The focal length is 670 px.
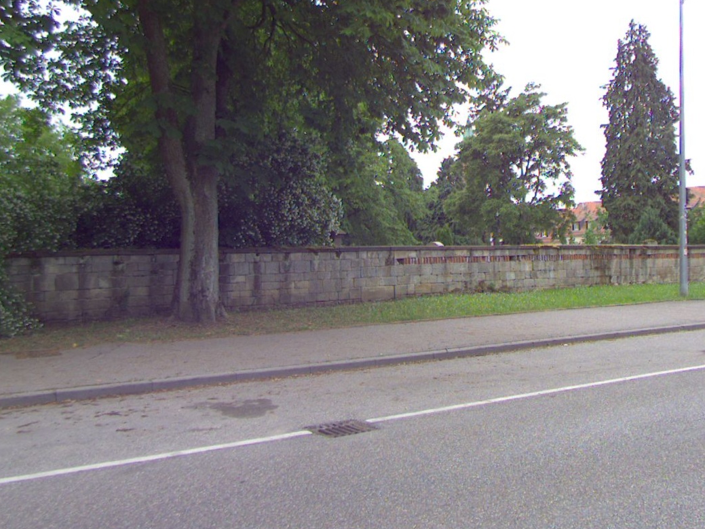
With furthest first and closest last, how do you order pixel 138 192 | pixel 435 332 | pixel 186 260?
pixel 138 192 → pixel 186 260 → pixel 435 332

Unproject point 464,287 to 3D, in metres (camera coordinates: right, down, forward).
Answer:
(3.05, 0.59, 18.08)

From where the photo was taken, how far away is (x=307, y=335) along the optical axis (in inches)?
431

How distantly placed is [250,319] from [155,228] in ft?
12.5

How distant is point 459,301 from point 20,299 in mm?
8703

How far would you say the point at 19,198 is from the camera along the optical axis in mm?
13710

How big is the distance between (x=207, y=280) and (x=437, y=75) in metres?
5.93

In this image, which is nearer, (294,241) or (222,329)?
(222,329)

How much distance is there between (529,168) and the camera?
2401 inches

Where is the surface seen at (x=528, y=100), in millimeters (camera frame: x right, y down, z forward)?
(14919, -13325, 55409)

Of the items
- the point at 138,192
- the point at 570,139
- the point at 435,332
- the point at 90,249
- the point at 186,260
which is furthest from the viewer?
the point at 570,139

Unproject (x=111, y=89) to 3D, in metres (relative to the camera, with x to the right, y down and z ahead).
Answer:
(-5.53, -3.85, 15.38)

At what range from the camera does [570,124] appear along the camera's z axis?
56.9 m

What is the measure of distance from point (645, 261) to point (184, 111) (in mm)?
16693

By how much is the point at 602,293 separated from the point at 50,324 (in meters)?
12.8

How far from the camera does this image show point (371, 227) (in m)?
42.9

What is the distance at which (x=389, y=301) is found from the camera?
15.3 meters

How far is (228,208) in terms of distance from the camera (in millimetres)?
15179

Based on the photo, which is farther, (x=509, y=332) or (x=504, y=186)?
(x=504, y=186)

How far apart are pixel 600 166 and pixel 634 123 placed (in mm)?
4329

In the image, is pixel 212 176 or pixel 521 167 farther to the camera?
pixel 521 167

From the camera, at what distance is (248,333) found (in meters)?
11.1

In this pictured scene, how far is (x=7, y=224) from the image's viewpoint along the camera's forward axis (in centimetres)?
1308
